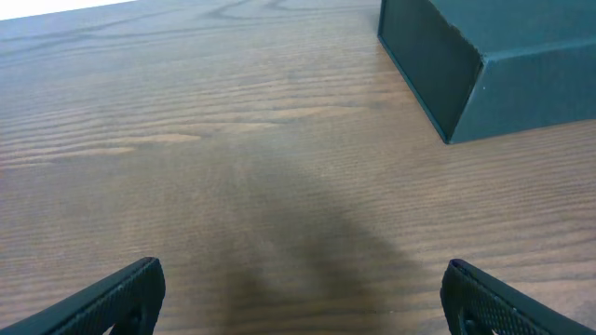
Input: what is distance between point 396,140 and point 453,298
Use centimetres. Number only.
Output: 19.1
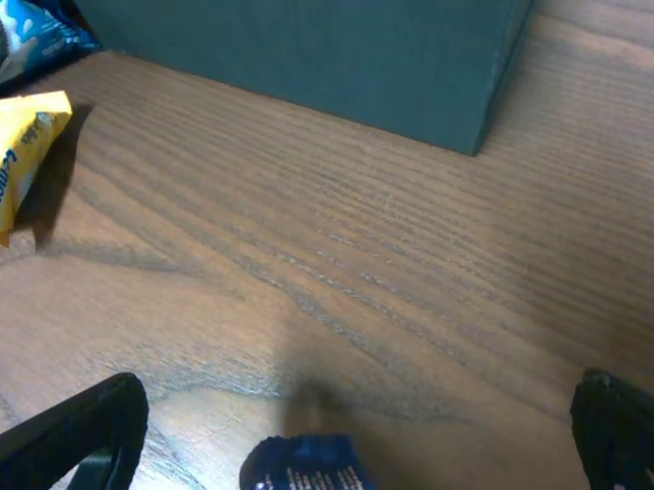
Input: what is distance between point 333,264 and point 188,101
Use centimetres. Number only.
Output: 11.5
